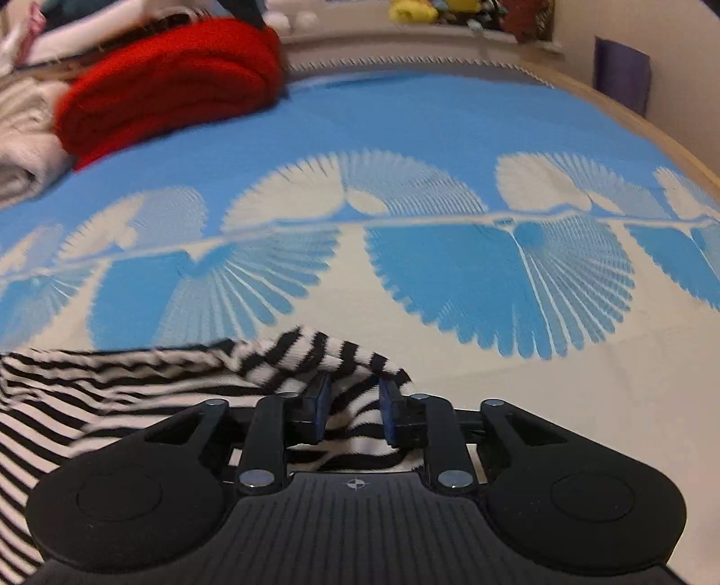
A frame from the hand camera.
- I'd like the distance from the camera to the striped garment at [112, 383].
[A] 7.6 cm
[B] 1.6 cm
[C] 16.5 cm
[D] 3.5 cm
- [C] 16.5 cm
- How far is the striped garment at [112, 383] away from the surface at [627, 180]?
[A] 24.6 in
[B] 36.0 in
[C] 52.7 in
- [A] 24.6 in
